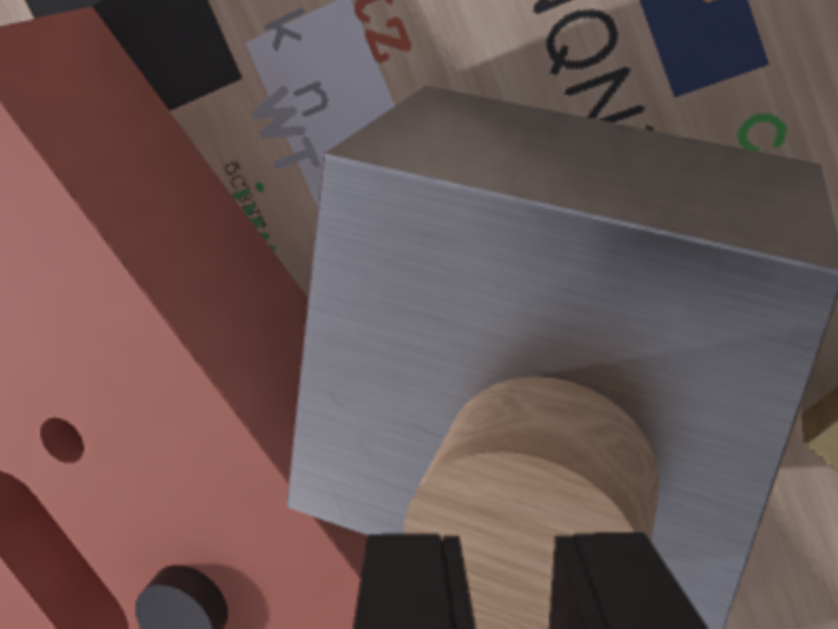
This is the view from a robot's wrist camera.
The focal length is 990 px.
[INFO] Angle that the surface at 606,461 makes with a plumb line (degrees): 0
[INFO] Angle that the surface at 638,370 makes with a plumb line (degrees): 90
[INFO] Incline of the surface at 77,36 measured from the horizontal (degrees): 90
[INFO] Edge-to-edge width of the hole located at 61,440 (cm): 1.3
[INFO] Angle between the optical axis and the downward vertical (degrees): 29
